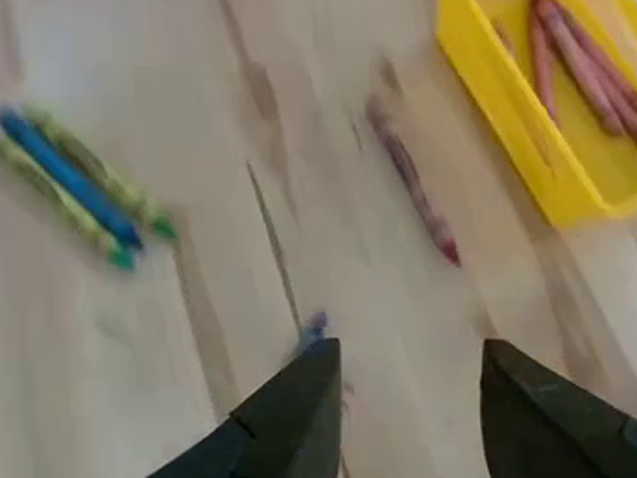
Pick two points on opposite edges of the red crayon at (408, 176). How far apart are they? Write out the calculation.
Actual size ~ 9.6 cm
Edge pixels: (369, 101), (457, 267)
Apparent size = sqrt((457 - 369)**2 + (267 - 101)**2) = 188 px
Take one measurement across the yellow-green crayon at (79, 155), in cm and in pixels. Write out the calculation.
Actual size ~ 9.7 cm
Edge pixels: (23, 107), (176, 237)
Apparent size = sqrt((176 - 23)**2 + (237 - 107)**2) = 201 px
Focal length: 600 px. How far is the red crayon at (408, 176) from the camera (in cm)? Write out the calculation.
Depth = focal length * actual size / apparent size = 600 * 9.6 / 188 = 30.6 cm
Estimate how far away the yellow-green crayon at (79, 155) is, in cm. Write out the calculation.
Depth = focal length * actual size / apparent size = 600 * 9.7 / 201 = 29.0 cm
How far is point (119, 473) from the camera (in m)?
0.239
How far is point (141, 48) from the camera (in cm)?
29.7
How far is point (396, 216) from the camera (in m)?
0.289
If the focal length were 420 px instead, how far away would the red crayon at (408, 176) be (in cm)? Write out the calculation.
Depth = focal length * actual size / apparent size = 420 * 9.6 / 188 = 21.4 cm
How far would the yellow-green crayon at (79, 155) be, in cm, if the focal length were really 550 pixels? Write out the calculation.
Depth = focal length * actual size / apparent size = 550 * 9.7 / 201 = 26.5 cm
